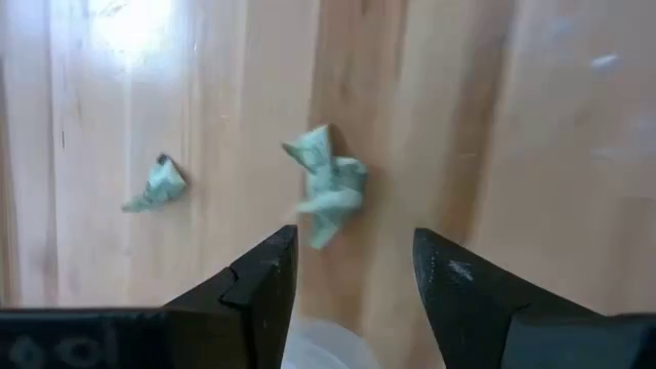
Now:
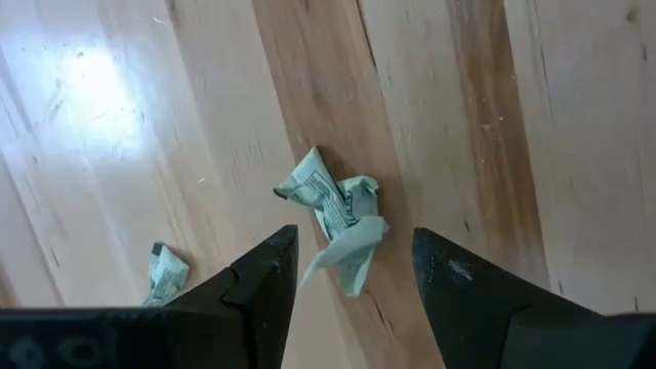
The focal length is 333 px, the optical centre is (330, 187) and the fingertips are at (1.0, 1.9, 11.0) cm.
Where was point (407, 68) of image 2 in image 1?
[421, 90]
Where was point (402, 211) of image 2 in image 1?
[377, 196]
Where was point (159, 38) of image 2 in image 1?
out of view
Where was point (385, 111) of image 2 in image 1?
[392, 116]
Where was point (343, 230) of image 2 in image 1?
[326, 194]
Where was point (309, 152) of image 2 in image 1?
[322, 126]
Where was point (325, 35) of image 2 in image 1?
[369, 40]
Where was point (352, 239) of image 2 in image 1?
[331, 201]
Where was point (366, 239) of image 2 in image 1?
[342, 206]
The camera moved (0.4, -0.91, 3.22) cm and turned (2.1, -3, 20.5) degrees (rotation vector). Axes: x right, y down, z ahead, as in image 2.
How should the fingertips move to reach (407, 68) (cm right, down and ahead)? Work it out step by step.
Same point in image 1: (421, 90)
Lens distortion: small
Corrected for the turn = (421, 90) rotated by (-2.1, 3, -20.5) degrees = (401, 73)
Disparity in x = 401 - 407 = -6 px, too small to triangulate
Estimated depth ≈ 12.7 cm
Right of the camera = (x - centre x) × depth / focal length = (407 - 330) × 12.7 / 333 = 2.9 cm
Down from the camera = (y - centre y) × depth / focal length = (68 - 187) × 12.7 / 333 = -4.5 cm
Offset = (right, down, depth) - fingertips = (2.9, -4.5, 12.7) - (1.0, 1.9, 11.0) = (1.9, -6.4, 1.7) cm
Would the fingertips close on that exact spot? no
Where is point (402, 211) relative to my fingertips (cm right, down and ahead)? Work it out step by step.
Same point in image 1: (377, 196)
Lens distortion: small
Corrected for the turn = (377, 196) rotated by (-2.1, 3, -20.5) degrees = (397, 188)
Disparity in y = 188 - 211 = -23 px
Pixels from centre = 188 - 187 = 1 px
Depth = (focal length × move down - pixels from centre × move ahead) / disparity = (333 × (-0.91) - 1 × 3.22) / (-23) = (-303.03 - 3.22) / (-23) = -306.25 / (-23) = 13.3 cm
Right of the camera = (x - centre x) × depth / focal length = (402 - 330) × 13.3 / 333 = 2.9 cm
Down from the camera = (y - centre y) × depth / focal length = (211 - 187) × 13.3 / 333 = 1.0 cm
Offset = (right, down, depth) - fingertips = (2.9, 1.0, 13.3) - (1.0, 1.9, 11.0) = (1.9, -0.9, 2.3) cm
Would the fingertips close on that exact spot? no
